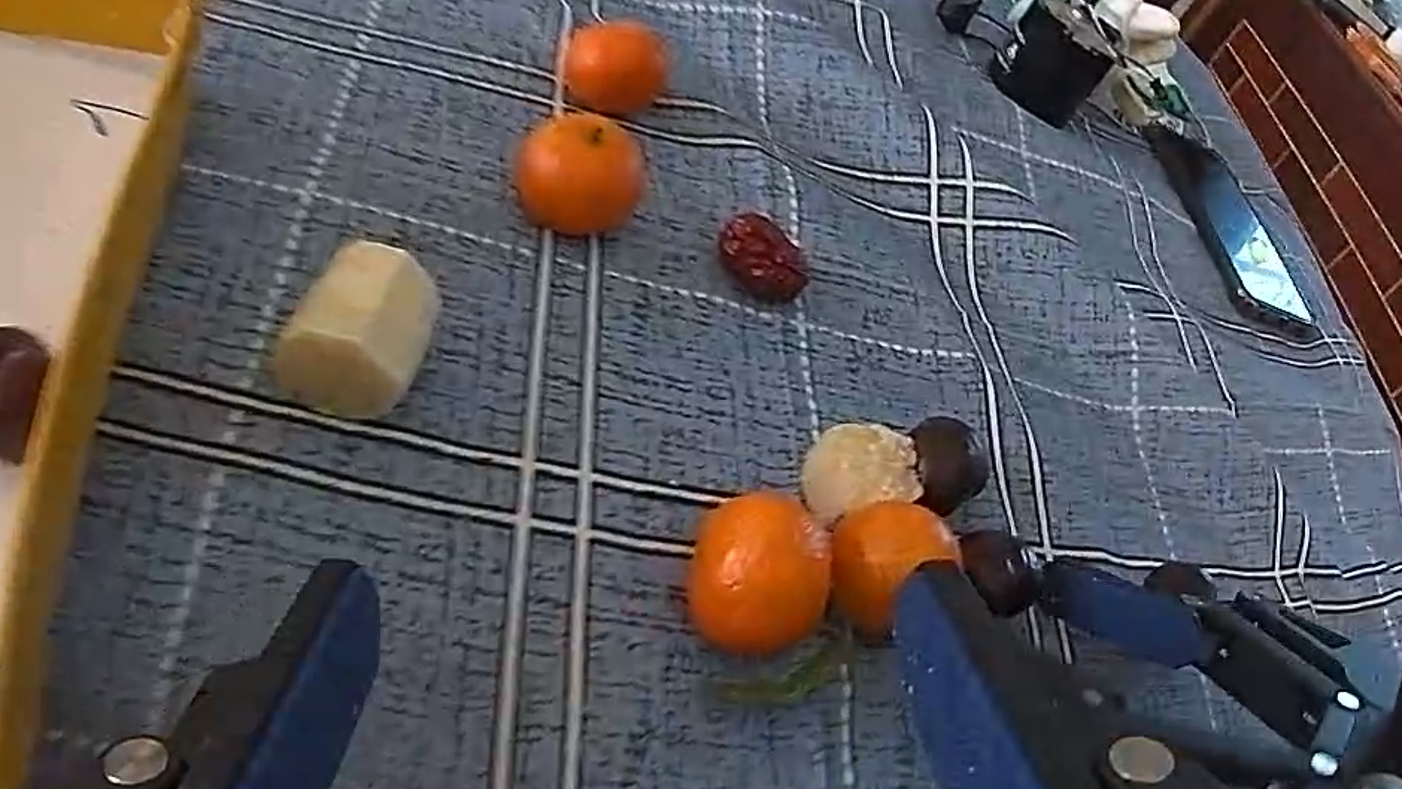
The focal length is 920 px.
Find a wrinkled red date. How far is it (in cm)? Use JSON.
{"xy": [764, 257], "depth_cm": 27.9}
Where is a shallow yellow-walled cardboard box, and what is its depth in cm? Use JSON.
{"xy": [103, 284], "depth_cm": 16.5}
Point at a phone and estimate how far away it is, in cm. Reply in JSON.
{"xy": [1249, 252], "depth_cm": 44.7}
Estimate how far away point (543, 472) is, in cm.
22.2
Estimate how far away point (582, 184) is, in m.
0.259
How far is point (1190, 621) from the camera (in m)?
0.217
